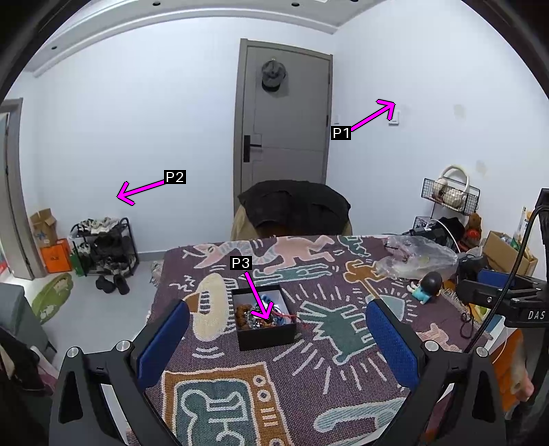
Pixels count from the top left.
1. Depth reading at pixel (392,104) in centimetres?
99.0 centimeters
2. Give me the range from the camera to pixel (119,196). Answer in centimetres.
147.9 centimeters
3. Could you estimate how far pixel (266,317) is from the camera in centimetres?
38.3 centimeters
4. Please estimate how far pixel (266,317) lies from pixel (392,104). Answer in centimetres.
139.1 centimeters
